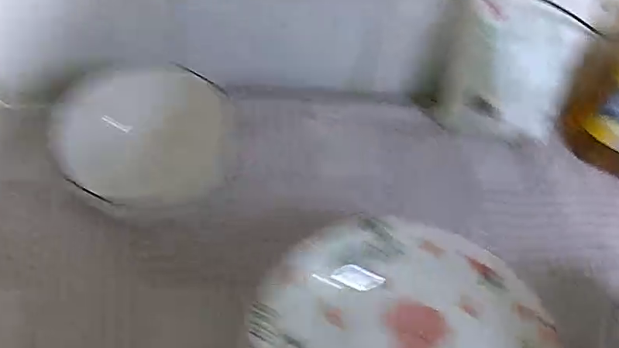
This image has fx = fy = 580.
The width across the small white bowl at pixel (139, 139) works out to 11.9 cm.
A straight line from the strawberry-patterned plate at pixel (410, 307) to the small white bowl at pixel (139, 139) would be 22.2 cm long.
The z-distance from the camera to the strawberry-patterned plate at pixel (410, 307) is 36.3 cm.
